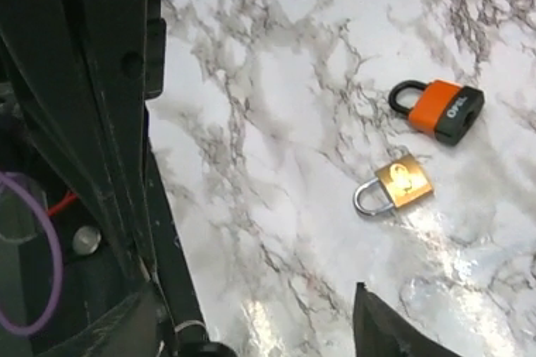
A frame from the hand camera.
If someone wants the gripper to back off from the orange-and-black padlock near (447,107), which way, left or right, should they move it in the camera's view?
left

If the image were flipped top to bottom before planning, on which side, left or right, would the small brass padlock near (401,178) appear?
right

